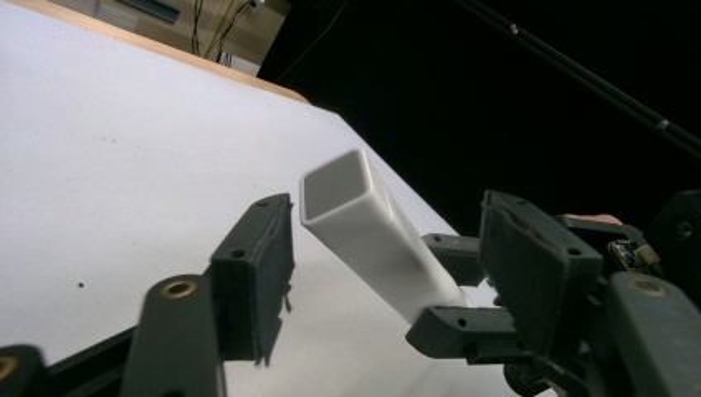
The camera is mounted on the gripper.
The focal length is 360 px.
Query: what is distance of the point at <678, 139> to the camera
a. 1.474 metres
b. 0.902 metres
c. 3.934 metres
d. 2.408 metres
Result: b.
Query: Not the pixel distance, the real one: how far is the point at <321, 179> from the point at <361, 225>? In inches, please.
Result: 0.7 inches.
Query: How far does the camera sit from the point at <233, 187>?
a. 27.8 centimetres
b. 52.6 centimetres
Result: a.
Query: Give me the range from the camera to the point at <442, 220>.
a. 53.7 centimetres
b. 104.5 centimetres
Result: a.
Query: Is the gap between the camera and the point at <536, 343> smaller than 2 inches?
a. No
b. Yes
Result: a.
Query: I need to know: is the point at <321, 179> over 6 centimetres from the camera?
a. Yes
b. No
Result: a.
